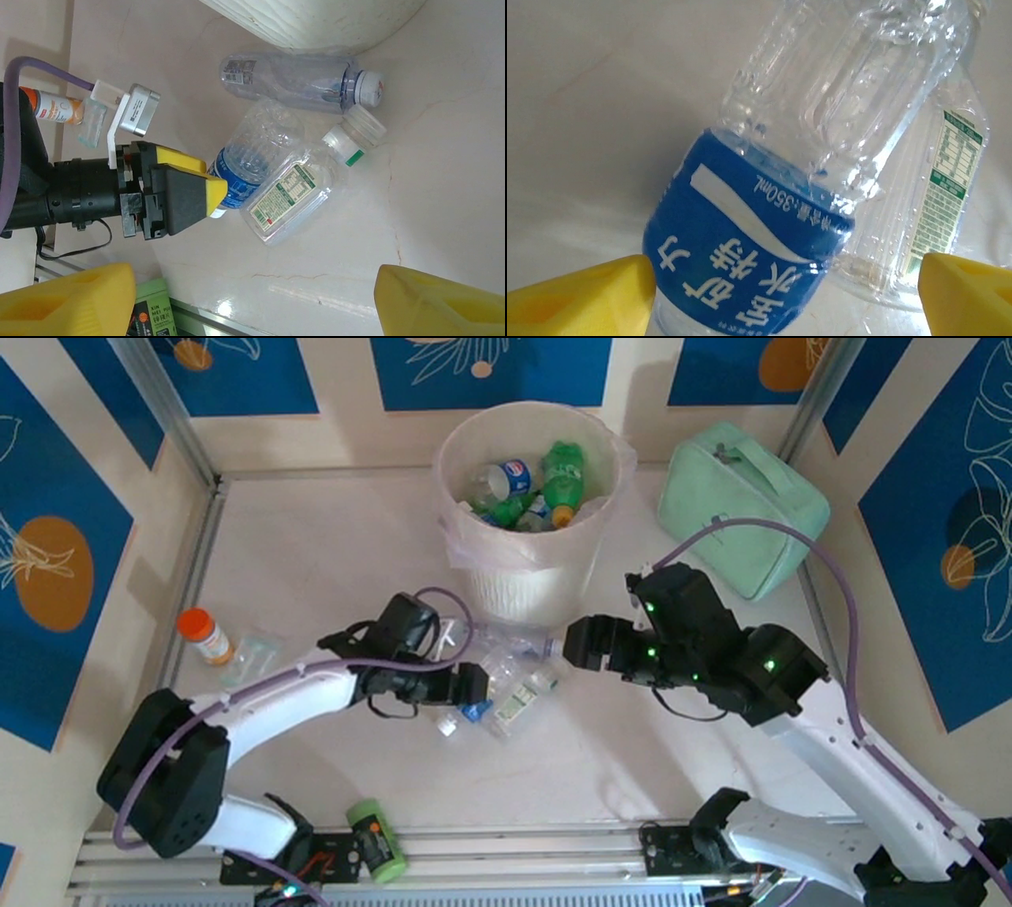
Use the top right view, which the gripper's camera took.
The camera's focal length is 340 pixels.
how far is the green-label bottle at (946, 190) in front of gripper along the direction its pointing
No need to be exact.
approximately 5 cm
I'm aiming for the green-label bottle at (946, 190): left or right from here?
right
